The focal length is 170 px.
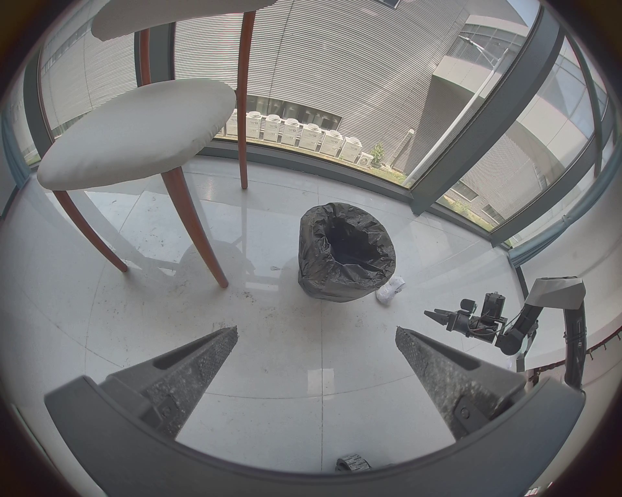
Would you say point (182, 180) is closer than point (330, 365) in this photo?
Yes

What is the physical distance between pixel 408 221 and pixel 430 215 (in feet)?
1.119

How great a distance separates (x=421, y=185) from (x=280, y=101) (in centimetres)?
92.3

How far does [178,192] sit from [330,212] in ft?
1.087

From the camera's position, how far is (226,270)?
0.502 metres

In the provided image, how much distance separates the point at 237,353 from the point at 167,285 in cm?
29.8

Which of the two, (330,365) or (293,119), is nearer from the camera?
(330,365)

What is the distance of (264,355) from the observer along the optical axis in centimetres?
41.6

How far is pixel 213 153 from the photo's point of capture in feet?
2.271

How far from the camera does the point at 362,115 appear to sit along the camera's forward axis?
2.109 feet

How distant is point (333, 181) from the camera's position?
0.873 metres

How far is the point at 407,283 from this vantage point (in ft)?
2.294

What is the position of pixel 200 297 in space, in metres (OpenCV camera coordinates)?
(-0.329, 0.143, 0.438)

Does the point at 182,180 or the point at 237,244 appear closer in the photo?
the point at 182,180

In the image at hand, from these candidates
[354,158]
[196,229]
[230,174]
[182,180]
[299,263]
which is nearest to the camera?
[182,180]

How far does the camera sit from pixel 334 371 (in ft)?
1.451

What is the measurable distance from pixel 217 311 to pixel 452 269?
4.099 ft

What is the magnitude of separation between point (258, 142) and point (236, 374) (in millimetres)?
976

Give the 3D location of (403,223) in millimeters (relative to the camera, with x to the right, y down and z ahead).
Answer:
(536, -151, 896)

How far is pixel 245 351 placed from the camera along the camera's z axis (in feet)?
1.339

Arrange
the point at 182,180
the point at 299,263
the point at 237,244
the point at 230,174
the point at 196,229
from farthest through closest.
the point at 230,174, the point at 237,244, the point at 299,263, the point at 196,229, the point at 182,180

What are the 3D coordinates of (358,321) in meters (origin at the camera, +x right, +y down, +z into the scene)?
(0.165, 0.251, 0.547)

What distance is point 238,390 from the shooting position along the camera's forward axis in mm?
348
